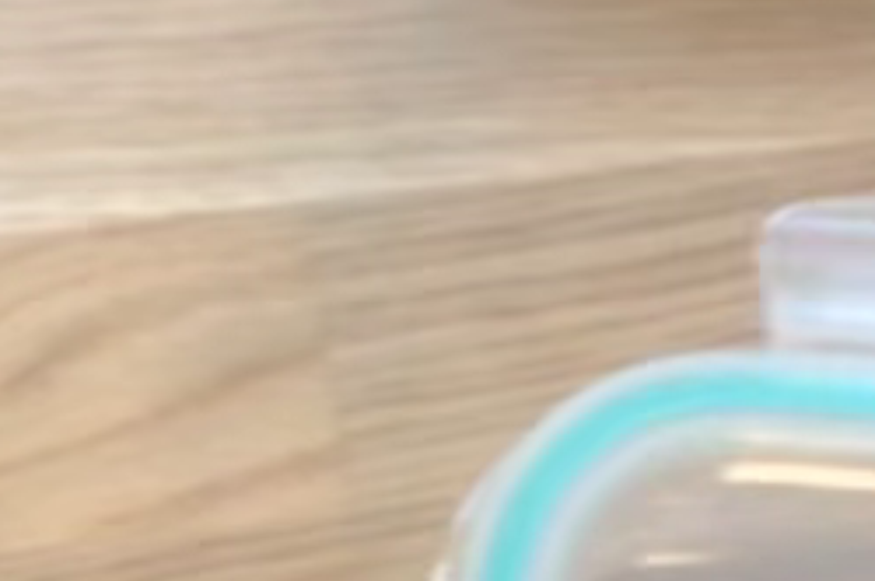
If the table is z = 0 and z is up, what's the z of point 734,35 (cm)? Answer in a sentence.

It's 0.0 centimeters up.

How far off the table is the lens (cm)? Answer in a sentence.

The camera is at 32.3 centimeters.

